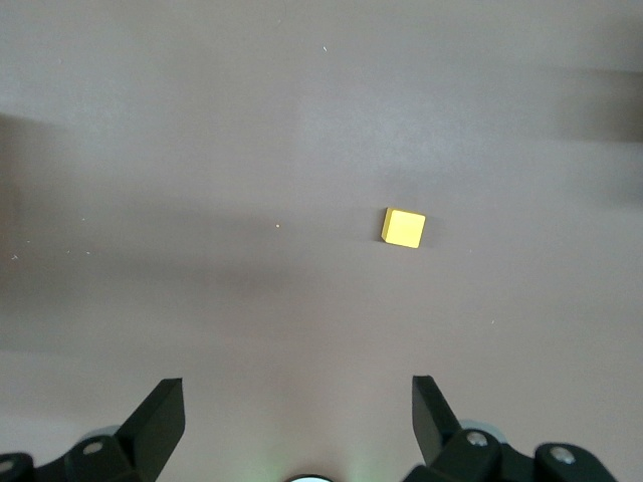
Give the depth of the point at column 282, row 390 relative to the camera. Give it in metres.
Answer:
0.68
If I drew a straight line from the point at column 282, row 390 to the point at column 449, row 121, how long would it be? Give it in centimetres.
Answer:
52
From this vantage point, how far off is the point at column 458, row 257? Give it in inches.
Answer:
25
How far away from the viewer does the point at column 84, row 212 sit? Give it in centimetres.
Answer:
62
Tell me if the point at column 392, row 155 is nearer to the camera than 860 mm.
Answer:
Yes
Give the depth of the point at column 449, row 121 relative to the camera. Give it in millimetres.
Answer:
586
